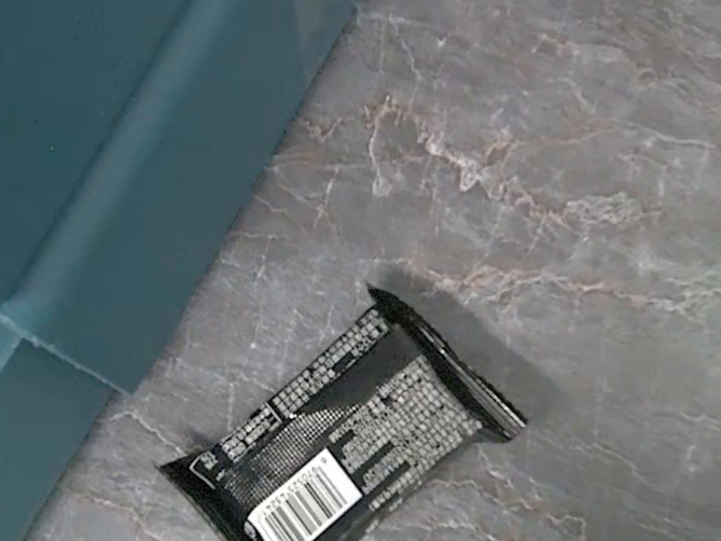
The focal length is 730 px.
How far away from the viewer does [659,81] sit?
0.228 metres

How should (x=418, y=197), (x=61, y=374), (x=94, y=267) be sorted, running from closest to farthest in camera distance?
(x=94, y=267) < (x=61, y=374) < (x=418, y=197)

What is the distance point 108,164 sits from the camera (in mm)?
141

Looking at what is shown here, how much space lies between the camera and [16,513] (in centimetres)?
17.5

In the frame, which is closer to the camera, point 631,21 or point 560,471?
point 560,471

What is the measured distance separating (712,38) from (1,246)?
20.6 cm

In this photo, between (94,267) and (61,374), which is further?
(61,374)

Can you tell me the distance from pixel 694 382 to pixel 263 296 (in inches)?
4.78

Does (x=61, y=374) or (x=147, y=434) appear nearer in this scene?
(x=61, y=374)

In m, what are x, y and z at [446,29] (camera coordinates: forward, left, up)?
(0.234, -0.025, 0.065)

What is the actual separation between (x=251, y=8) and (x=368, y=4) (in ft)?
0.247

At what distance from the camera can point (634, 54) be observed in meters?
0.231

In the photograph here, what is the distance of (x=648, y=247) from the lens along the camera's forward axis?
0.697ft

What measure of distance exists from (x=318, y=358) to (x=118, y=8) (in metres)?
0.090

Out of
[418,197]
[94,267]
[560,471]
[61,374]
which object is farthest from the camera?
[418,197]

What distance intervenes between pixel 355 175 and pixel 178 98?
75mm

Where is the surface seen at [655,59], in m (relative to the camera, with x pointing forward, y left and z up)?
(0.230, -0.086, 0.055)

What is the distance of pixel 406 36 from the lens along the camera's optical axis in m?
0.233

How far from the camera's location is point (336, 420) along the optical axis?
0.179 m

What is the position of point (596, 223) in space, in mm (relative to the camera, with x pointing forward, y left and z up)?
(215, -67, 11)

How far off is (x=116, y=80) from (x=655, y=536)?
0.165 meters

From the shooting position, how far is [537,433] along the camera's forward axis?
19.6cm

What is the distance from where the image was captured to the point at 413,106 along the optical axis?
226 millimetres
